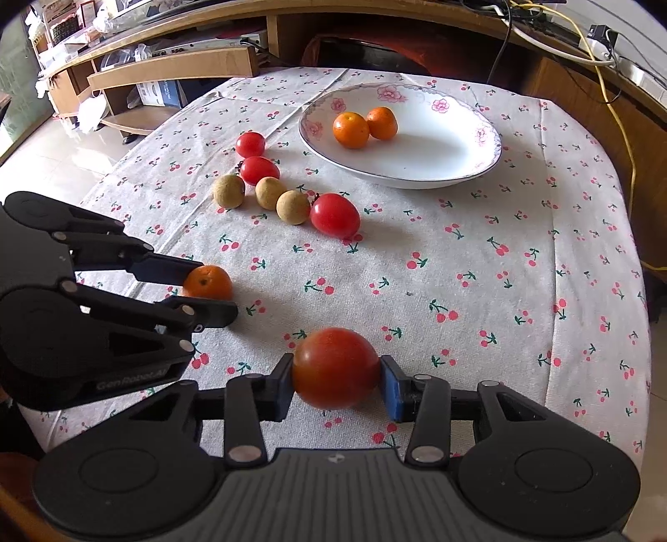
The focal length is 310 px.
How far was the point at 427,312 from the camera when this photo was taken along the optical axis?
18.6 centimetres

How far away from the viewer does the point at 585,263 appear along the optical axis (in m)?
0.195

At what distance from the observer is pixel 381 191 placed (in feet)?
0.796

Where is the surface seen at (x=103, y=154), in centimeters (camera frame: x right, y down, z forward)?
(-93.0, -53.9, 89.1)

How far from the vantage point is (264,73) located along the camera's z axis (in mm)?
409

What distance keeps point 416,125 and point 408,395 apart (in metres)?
0.283

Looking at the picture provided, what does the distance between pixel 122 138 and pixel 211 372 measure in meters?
1.164

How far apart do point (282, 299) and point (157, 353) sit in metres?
0.102

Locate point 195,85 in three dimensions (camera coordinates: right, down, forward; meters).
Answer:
(-0.364, -0.525, 0.612)

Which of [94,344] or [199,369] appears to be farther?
[199,369]

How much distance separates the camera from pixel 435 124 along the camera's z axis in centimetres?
28.2

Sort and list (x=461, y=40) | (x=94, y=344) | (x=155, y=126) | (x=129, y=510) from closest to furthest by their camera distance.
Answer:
(x=129, y=510), (x=94, y=344), (x=461, y=40), (x=155, y=126)

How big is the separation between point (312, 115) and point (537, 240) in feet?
0.755

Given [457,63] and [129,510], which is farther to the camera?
[457,63]

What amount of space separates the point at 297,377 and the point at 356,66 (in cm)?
52.9

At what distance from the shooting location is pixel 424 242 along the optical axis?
21.2cm

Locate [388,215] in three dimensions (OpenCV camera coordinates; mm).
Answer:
(39, -55, 227)

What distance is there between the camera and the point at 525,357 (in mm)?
165

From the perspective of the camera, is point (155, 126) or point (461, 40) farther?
point (155, 126)

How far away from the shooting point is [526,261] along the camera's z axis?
0.659 ft

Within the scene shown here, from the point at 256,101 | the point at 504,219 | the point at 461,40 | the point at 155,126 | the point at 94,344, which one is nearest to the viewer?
the point at 94,344

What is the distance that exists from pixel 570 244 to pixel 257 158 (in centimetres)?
27.3

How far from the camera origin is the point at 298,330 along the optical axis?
0.609 feet
